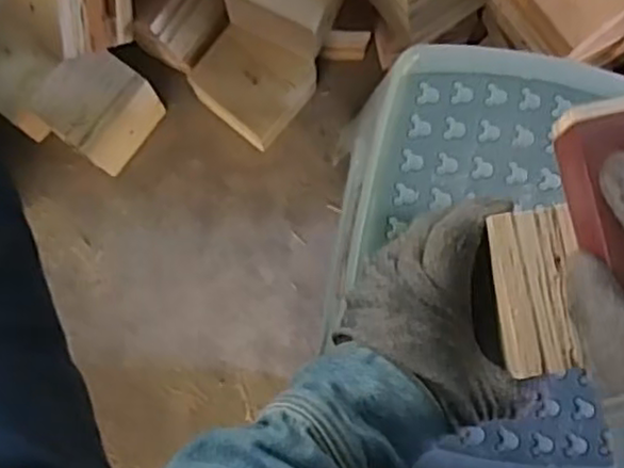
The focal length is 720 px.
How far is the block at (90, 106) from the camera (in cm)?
73.4
